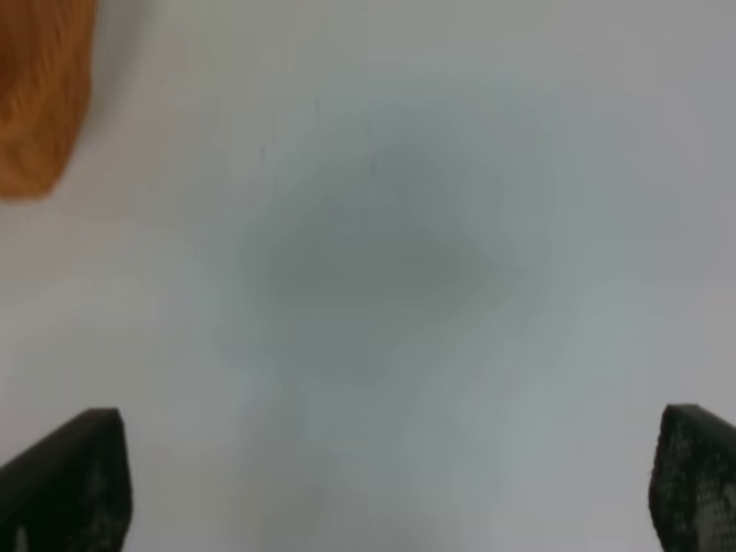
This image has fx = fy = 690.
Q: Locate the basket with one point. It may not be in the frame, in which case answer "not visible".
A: [40, 93]
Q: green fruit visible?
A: no
